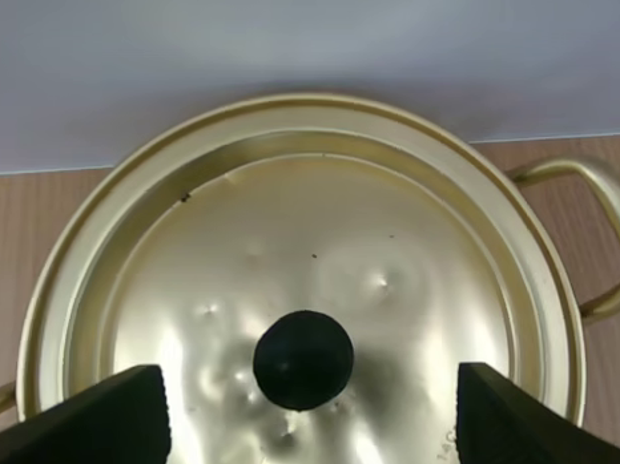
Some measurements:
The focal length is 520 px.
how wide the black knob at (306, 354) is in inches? about 1.2 in
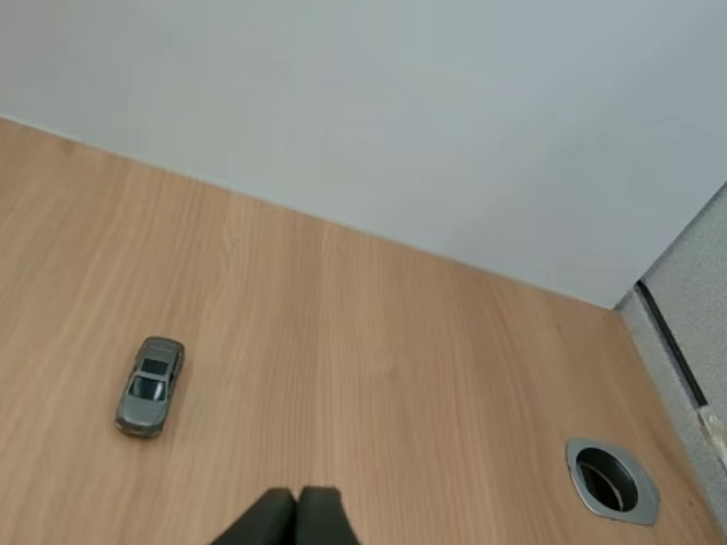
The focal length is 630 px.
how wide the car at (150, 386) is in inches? about 1.0 in
